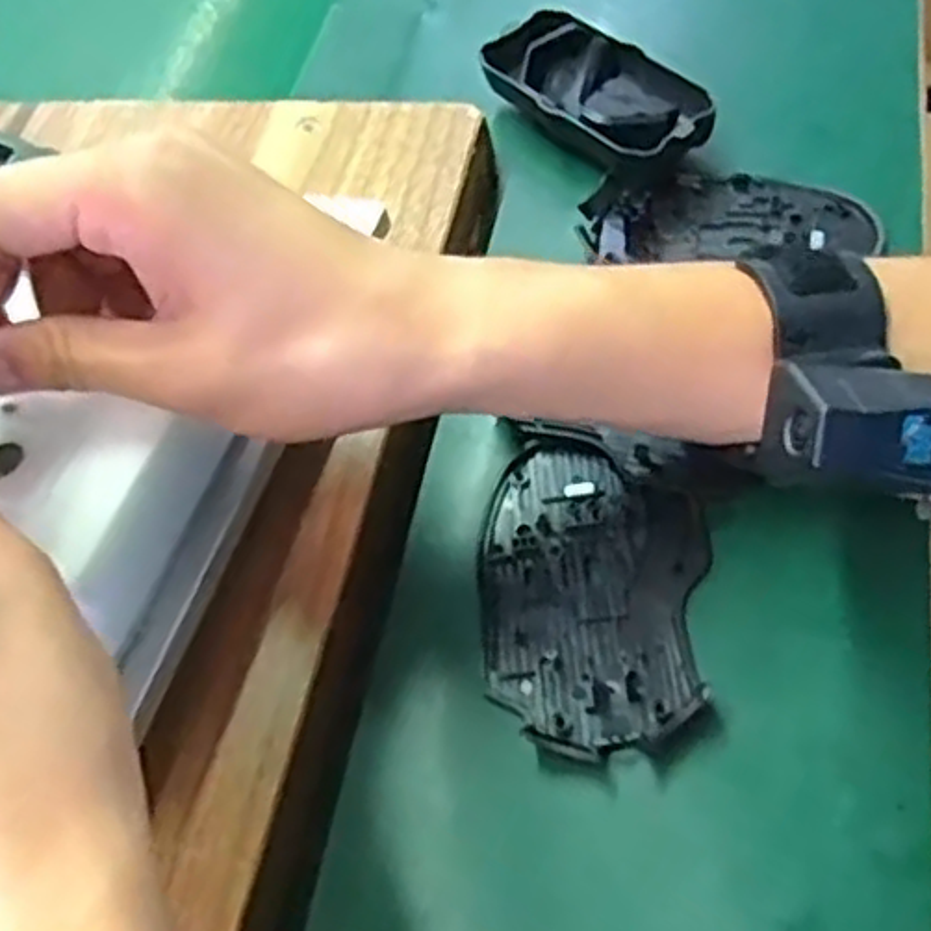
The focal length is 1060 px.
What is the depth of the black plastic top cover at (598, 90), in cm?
46.4
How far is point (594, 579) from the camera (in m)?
0.344
